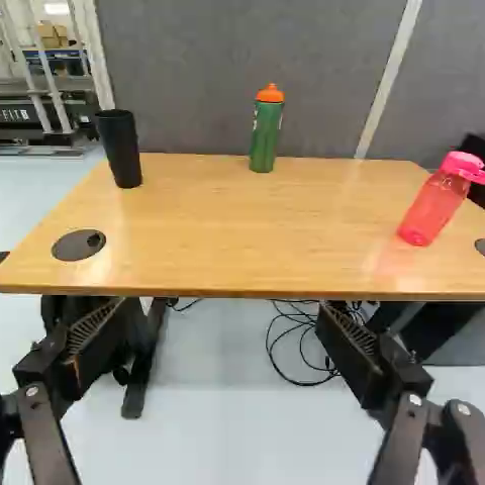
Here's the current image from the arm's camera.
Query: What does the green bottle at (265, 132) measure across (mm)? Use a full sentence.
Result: The green bottle at (265, 132) has a width of 70 millimeters.
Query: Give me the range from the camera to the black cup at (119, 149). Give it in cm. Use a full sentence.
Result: The estimated depth of the black cup at (119, 149) from the camera is 53.7 centimeters.
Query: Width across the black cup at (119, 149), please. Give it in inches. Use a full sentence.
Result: The black cup at (119, 149) is roughly 3.0 inches across.
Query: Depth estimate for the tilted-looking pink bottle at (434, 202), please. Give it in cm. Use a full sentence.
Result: The tilted-looking pink bottle at (434, 202) sits 40.8 centimeters from the camera.
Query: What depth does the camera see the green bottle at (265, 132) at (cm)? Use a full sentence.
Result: The green bottle at (265, 132) lies at roughly 64.2 centimeters from the camera.
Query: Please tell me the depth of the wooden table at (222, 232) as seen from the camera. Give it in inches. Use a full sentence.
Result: The estimated depth of the wooden table at (222, 232) from the camera is 19.2 inches.
